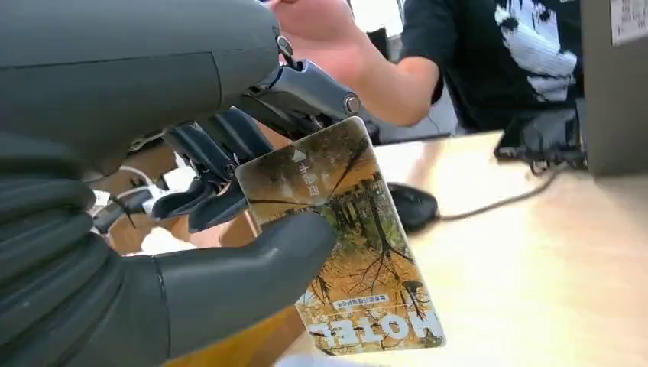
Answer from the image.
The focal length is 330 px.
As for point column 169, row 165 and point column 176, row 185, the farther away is point column 169, row 165.
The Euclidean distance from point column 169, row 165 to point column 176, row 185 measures 41.7cm.
